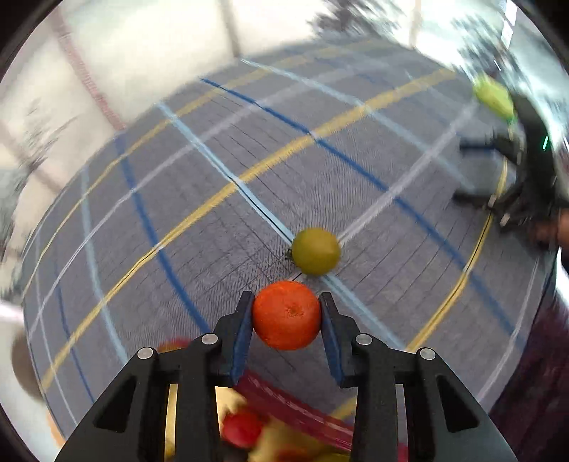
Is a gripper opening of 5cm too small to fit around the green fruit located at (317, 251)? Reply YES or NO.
NO
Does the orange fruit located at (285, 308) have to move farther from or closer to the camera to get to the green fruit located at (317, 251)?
farther
